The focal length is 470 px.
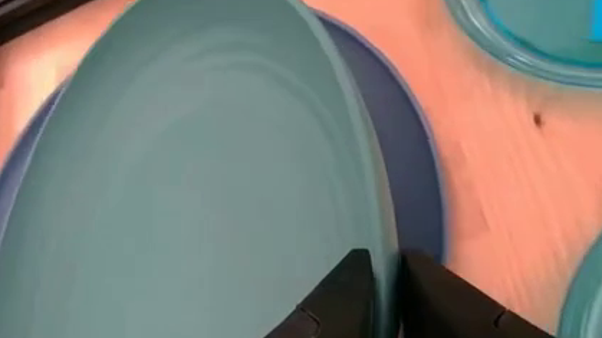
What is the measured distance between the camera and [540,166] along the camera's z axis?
0.188 m

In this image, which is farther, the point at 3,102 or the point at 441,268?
the point at 3,102

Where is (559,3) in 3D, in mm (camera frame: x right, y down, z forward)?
(119, -76, 207)

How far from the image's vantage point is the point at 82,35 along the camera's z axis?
1.085 ft

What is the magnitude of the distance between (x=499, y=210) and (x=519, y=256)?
0.069 feet

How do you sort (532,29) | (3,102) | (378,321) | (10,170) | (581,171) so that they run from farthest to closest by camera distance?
(3,102)
(10,170)
(532,29)
(581,171)
(378,321)

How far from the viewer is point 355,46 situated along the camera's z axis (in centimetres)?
23.2

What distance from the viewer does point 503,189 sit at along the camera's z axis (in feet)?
0.629

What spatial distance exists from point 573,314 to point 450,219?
60mm

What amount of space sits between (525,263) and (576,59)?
0.093m

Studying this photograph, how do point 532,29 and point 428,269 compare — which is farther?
point 532,29

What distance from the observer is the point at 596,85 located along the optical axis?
7.45 inches

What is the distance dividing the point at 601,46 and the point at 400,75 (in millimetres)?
88

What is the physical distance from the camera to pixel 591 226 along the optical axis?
0.172 m

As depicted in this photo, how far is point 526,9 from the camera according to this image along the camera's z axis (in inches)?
8.36

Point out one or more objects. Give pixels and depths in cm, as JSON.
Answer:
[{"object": "blue plate", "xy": [407, 169], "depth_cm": 20.1}]

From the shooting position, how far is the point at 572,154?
0.606ft

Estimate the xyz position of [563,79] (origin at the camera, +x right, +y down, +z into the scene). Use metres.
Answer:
(0.115, -0.039, 0.196)
